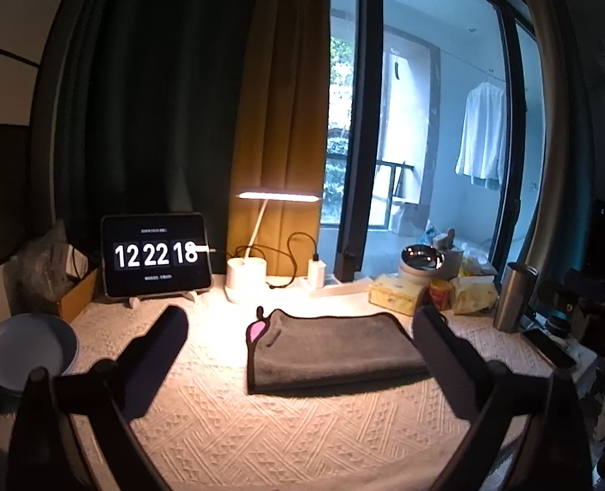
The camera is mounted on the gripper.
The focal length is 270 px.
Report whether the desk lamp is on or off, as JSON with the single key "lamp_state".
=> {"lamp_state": "on"}
Depth to the tablet clock at 156,254, please.
=> roughly 529 millimetres
Q: distance between the dark grey towel at 331,352 and the pink tag at 256,330?
=> roughly 144 millimetres
Is it more than 400 millimetres from the camera to the pink tag at 256,330?
=> yes
Please report the distance between the lens and pixel 484,185.
=> roughly 1758 millimetres
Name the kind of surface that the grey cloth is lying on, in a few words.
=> A table with a textured, pale tablecloth
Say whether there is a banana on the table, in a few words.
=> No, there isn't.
